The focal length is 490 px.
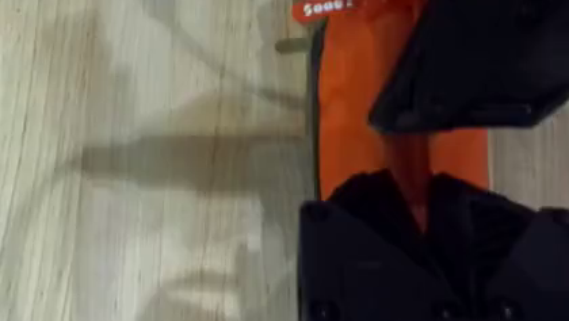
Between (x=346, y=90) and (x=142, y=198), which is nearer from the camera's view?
(x=346, y=90)

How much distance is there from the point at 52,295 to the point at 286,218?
0.130m

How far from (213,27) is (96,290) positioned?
158 mm

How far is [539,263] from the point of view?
0.389 ft

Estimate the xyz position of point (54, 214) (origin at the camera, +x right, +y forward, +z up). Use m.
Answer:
(-0.124, 0.268, -0.029)

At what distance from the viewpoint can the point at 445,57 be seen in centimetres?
17.0

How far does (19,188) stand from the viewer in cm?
27.0

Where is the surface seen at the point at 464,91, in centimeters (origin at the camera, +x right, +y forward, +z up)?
(6.2, 17.0, 2.4)

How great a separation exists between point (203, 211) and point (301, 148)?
64 mm

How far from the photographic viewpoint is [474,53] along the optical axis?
166 mm

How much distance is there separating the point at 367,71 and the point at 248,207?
103 mm

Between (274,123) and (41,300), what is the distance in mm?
155

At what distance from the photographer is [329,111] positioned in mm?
233

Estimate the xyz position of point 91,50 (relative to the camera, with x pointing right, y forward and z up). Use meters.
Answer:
(-0.109, 0.279, 0.062)

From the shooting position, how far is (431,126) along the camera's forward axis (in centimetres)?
18.1

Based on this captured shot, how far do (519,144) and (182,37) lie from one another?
0.662ft

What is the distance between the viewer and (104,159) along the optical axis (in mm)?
272

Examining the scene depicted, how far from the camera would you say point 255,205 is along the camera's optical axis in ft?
0.891

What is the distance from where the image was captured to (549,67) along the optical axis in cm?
16.7

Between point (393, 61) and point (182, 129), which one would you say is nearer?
point (393, 61)
